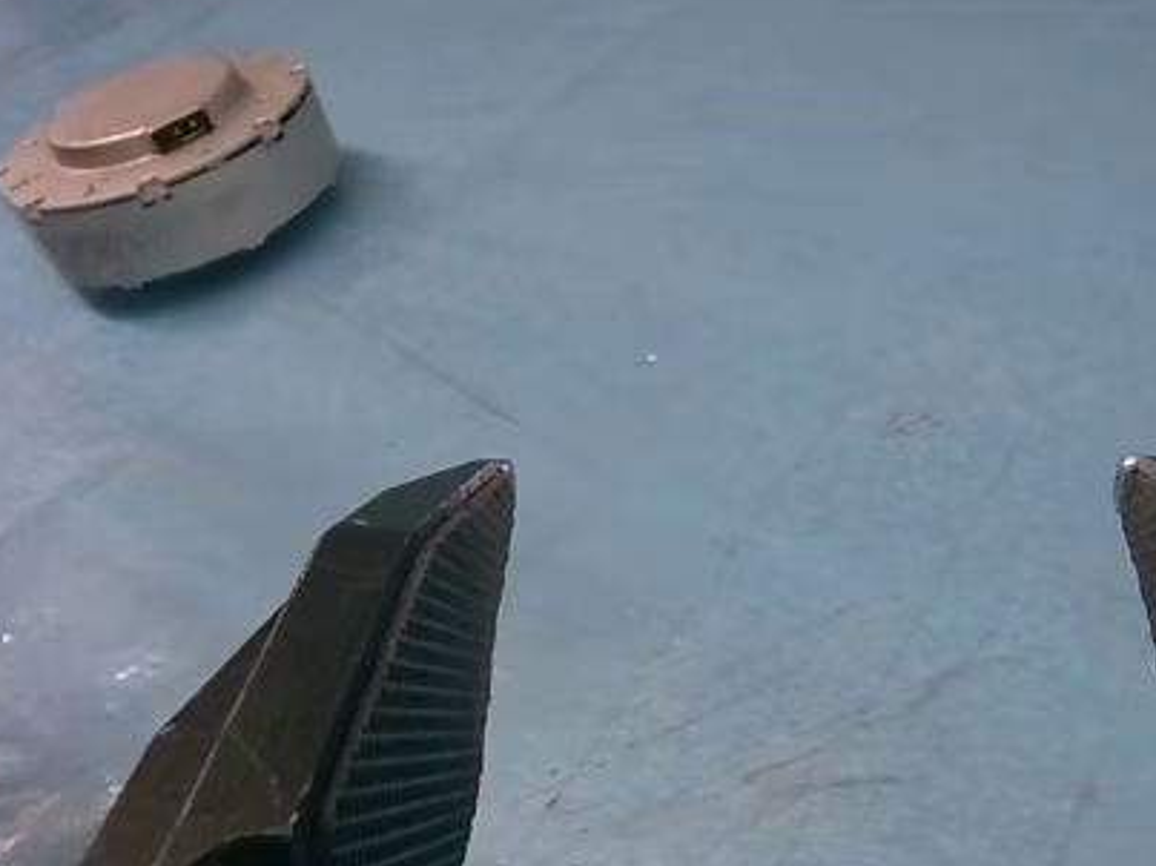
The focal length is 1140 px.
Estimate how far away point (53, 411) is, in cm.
31.3
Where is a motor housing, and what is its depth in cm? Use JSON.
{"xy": [167, 176], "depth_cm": 32.1}
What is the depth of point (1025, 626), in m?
0.203
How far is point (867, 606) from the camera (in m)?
0.212
